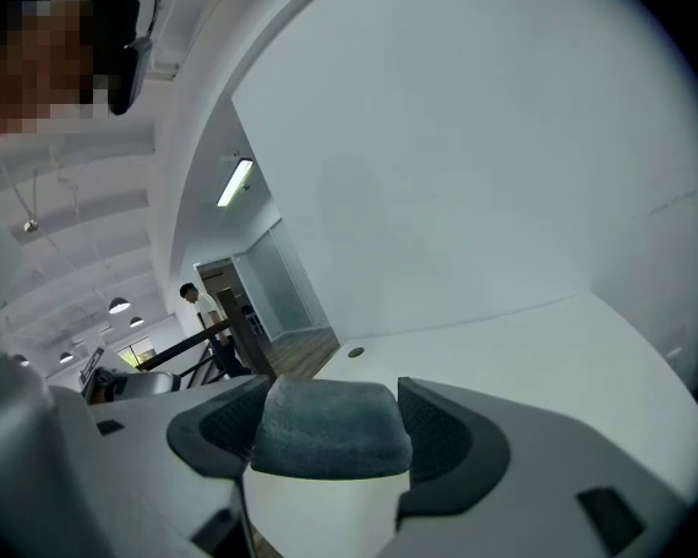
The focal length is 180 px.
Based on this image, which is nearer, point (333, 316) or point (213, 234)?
point (333, 316)

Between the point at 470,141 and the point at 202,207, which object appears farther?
the point at 202,207

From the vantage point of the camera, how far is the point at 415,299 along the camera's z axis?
568 millimetres

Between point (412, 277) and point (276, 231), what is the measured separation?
3845 mm

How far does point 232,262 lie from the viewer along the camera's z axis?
4.35 metres

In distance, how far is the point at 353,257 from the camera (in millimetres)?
634

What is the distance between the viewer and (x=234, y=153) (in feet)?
7.69

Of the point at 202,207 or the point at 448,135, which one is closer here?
the point at 448,135

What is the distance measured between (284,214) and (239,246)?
443.1 cm

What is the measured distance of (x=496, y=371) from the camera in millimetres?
294

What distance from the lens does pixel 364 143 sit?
19.27 inches

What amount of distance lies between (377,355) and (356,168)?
580mm

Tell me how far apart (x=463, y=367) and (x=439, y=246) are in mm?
314

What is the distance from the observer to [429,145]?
16.22 inches

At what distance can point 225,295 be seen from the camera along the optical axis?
1543 millimetres

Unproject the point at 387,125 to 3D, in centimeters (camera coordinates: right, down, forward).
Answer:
(11.5, -43.3, 44.0)

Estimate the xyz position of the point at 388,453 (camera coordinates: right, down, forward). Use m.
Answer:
(0.019, 0.074, 0.060)

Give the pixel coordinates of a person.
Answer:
[194,297]
